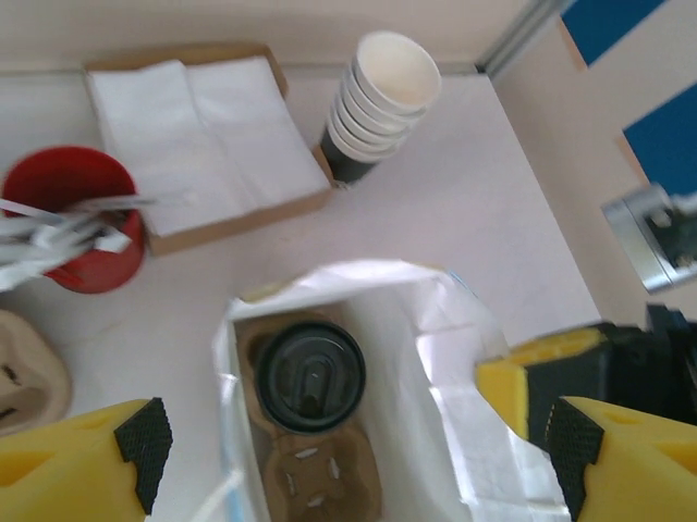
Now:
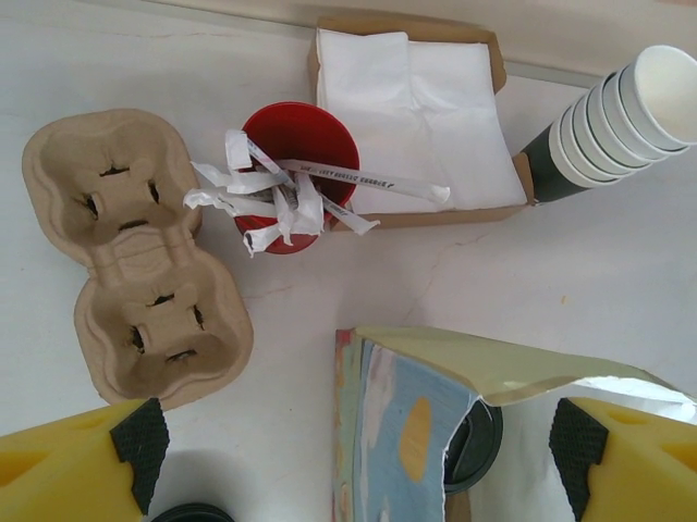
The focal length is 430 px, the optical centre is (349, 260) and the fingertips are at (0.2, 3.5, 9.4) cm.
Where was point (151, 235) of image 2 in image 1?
out of view
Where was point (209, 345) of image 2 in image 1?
[29, 398]
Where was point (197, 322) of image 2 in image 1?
[12, 380]
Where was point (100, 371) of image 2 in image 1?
out of view
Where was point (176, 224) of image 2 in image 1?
out of view
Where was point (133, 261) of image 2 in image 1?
out of view
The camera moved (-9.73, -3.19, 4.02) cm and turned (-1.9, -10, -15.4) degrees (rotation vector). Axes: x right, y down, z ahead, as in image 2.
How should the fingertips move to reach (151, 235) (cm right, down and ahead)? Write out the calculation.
Match in image 1: out of view, so can't triangulate
Depth by eye ~ 29.9 cm
Right of the camera = (x - centre x) * depth / focal length = (151 - 349) * 29.9 / 430 = -13.8 cm
Down from the camera = (y - centre y) * depth / focal length = (235 - 260) * 29.9 / 430 = -1.7 cm
From the fingertips = (right, down, depth) - fingertips = (-13.8, -1.7, 29.9) - (0.2, 3.5, 9.4) = (-14.0, -5.2, 20.5) cm
Between the fingers? no
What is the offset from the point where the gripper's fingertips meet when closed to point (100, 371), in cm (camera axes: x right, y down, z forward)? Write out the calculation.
Match in image 1: out of view, so can't triangulate
Depth by eye ~ 27.3 cm
Right of the camera ~ -16.0 cm
Down from the camera ~ 7.1 cm
From the fingertips = (right, down, depth) - fingertips = (-16.0, 7.1, 27.3) - (0.2, 3.5, 9.4) = (-16.2, 3.6, 17.9) cm
Between the fingers? no
